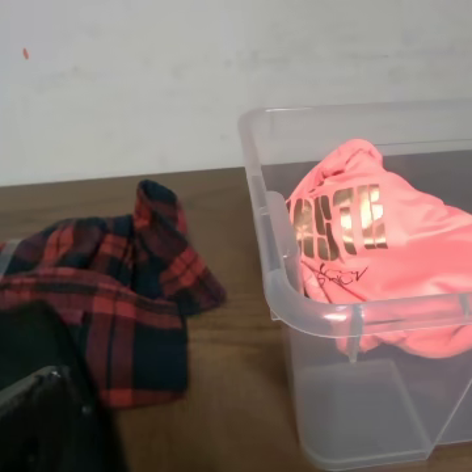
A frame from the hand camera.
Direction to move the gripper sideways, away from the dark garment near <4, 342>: right.
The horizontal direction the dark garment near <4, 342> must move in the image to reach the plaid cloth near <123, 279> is right.
